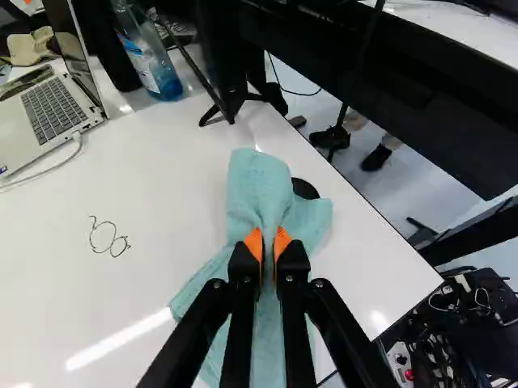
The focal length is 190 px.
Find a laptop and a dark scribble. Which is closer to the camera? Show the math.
Laptop: at (55, 111), depth ≈ 41.4 cm
Dark scribble: at (115, 244), depth ≈ 26.5 cm
Compare the depths: 26.5 < 41.4
Answer: dark scribble
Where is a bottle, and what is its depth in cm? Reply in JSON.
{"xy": [149, 55], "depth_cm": 35.8}
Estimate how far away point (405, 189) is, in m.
1.188
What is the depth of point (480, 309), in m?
0.670
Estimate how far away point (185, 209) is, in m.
0.290
